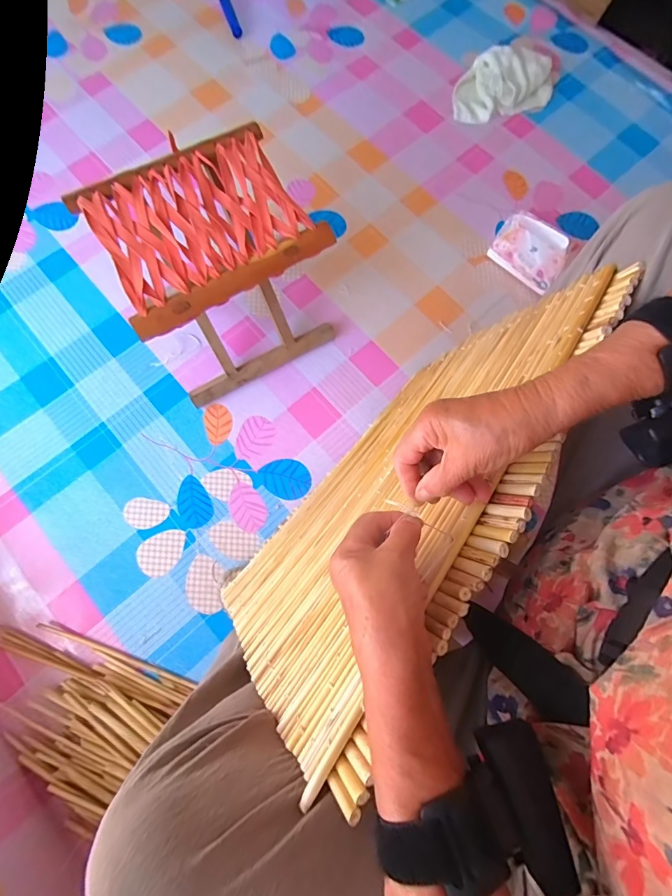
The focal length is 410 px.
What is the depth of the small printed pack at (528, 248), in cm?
79.4
